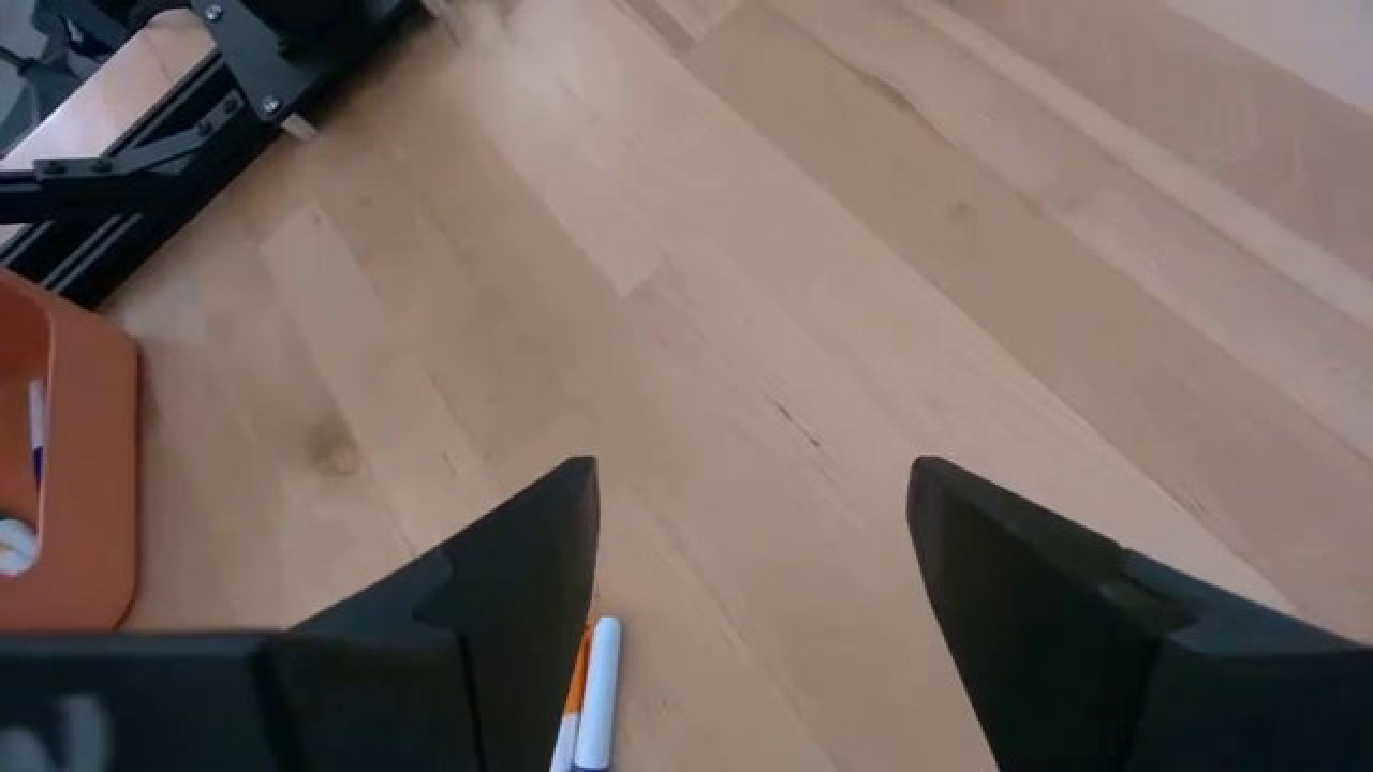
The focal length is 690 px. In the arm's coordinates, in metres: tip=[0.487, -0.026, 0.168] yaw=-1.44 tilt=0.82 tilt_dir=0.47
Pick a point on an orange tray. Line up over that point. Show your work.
Orange tray: at (65, 346)
Spot straight below the gripper: (859, 602)
Offset right in the picture ≈ -0.370 m
Offset up in the picture ≈ 0.127 m
Picture right, in the arm's axes = (cos(yaw), sin(yaw)) = (cos(-1.44), sin(-1.44)) = (0.130, -0.991)
Picture up, in the arm's axes = (-sin(yaw), cos(yaw)) = (0.991, 0.130)
Move = offset right · picture right + offset up · picture up = -0.370 · (0.130, -0.991) + 0.127 · (0.991, 0.130) = (0.078, 0.383) m
New position = tip + move = (0.487, -0.026) + (0.078, 0.383) = (0.565, 0.357) m
Distance to move = √(0.078² + 0.383²) = 0.391 m
Lined up to begin with (within 0.02 m)? 0.391 ≥ 0.02, so no
